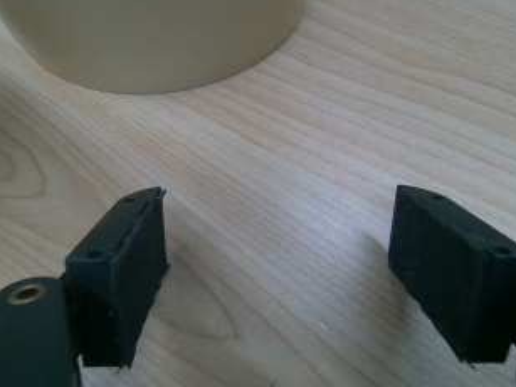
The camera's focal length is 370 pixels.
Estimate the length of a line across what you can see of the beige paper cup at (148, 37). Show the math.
True span ≈ 10.3 cm
Edges: (15, 37), (286, 37)
Span in the image = 286 − 15 = 271 px
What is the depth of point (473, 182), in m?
0.118
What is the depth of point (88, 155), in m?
0.124
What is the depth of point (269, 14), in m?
0.132
